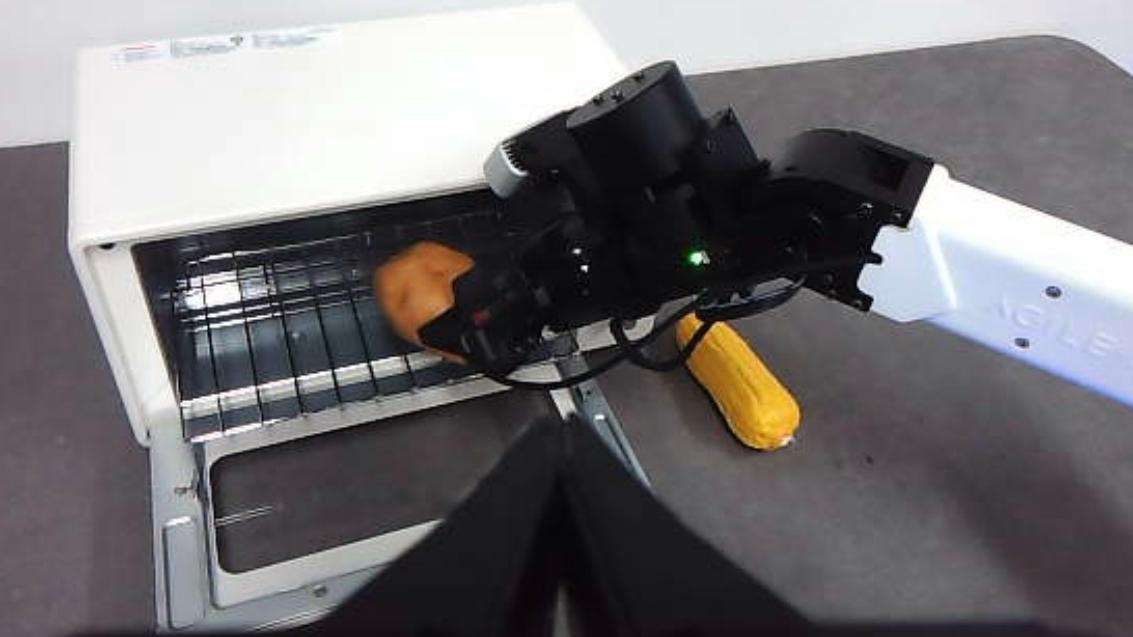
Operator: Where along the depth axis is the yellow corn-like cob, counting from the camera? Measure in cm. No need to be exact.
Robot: About 65 cm.
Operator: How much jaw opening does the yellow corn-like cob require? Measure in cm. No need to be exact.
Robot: About 4 cm.
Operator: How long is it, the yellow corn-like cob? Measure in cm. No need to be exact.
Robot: About 9 cm.
